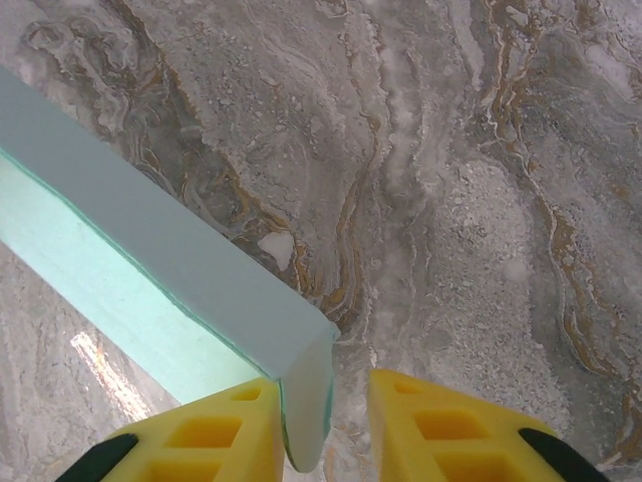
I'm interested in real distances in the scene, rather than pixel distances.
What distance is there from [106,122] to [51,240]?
0.156m

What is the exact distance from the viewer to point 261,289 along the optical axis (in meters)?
0.102

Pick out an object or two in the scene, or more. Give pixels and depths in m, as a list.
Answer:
- paper box [171, 271]: 0.099 m

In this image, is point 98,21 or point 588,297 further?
point 98,21

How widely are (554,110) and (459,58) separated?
2.47 inches

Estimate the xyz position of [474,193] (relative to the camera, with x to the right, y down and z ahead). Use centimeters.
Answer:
(8.5, -2.7, 21.7)

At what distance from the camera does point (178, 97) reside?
0.239m

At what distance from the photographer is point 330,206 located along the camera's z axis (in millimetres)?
220

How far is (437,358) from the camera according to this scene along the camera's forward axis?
20.0 cm

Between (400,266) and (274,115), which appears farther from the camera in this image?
(274,115)

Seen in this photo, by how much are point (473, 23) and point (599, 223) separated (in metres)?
0.140

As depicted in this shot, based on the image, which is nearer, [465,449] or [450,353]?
[465,449]

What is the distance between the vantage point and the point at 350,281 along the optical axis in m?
0.210

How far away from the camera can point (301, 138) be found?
0.753ft

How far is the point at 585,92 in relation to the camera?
0.227m

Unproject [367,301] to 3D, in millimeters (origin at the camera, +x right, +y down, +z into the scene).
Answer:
(24, 32, 208)

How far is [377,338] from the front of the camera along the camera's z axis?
0.667 ft

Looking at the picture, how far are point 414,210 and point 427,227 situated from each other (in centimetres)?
1.2
